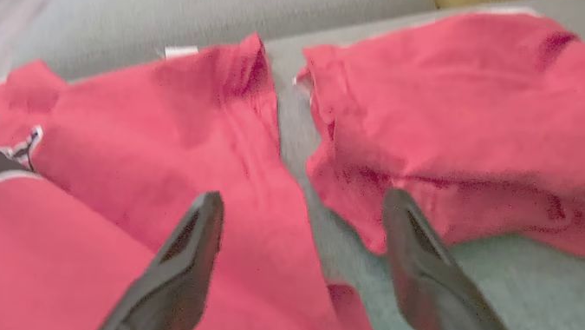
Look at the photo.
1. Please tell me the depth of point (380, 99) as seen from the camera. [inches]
Depth: 7.4 in.
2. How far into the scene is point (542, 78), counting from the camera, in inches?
Somewhere near 9.1 in.
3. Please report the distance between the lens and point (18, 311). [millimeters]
170 mm.
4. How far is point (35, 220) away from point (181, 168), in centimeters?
It's about 6.7 cm.
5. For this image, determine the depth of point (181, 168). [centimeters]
Its depth is about 20.0 cm.
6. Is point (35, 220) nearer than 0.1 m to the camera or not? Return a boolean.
false
